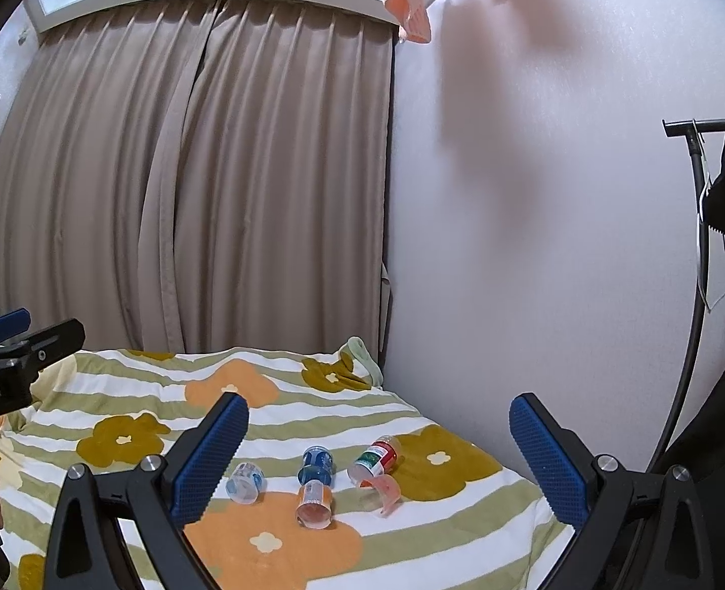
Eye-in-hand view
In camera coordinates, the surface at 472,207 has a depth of 735 millimeters.
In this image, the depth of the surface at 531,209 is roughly 573 millimeters.
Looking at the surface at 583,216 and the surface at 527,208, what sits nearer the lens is the surface at 583,216.
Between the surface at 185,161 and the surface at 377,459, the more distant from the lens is the surface at 185,161.
